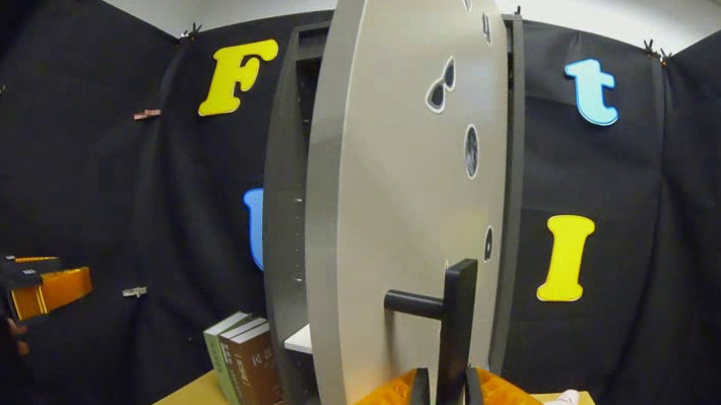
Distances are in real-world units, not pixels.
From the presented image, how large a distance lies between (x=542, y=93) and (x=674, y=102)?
0.505 meters

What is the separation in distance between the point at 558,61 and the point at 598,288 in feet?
2.570

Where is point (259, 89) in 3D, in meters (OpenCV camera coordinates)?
(-0.294, -0.348, 0.829)

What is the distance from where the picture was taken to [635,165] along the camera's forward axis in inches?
27.81

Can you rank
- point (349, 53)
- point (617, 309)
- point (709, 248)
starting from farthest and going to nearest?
1. point (617, 309)
2. point (709, 248)
3. point (349, 53)

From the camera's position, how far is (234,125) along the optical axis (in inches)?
32.61

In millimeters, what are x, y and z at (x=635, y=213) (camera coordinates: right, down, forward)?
(793, 24, 705)

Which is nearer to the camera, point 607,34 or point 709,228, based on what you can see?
point 709,228

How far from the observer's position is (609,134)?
723 millimetres

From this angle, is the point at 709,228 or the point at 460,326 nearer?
the point at 460,326

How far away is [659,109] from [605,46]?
29.5 cm

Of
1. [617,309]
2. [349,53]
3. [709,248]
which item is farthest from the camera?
[617,309]

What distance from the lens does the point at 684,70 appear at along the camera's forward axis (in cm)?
55.1

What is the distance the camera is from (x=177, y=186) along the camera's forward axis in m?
0.825

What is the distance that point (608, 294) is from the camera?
0.722 meters

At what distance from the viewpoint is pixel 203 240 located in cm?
82.6

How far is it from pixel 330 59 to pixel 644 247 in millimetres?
1061

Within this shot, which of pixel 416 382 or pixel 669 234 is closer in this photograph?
pixel 416 382

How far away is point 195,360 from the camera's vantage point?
813mm

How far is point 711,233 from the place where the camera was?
47.7cm

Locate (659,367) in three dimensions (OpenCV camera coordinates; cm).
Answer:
(90.4, 60.1, 56.7)

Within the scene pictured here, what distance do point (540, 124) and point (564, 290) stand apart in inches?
21.36

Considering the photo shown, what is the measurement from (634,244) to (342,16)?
3.376ft
